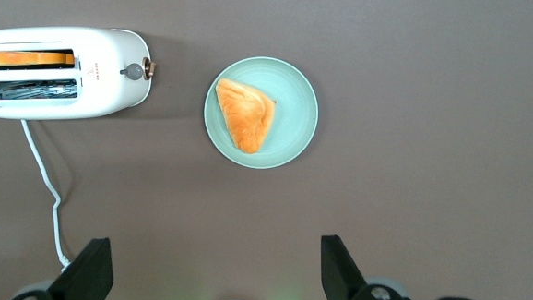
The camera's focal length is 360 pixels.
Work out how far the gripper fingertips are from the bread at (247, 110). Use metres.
0.448 metres

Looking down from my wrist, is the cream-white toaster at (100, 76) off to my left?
Yes

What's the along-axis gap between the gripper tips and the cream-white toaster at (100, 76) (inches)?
13.3 inches

